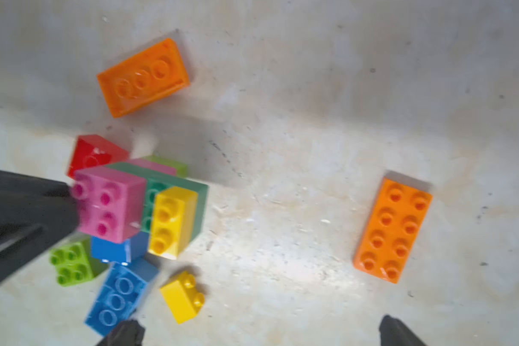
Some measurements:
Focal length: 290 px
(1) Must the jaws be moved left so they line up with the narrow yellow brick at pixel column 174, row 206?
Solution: yes
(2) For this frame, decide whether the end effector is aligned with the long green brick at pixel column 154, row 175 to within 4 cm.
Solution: no
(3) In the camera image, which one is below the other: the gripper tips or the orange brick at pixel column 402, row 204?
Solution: the gripper tips
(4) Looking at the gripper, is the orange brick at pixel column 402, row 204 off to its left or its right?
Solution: right
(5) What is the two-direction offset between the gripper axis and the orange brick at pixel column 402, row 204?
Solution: right: 9.3 cm, down: 2.2 cm
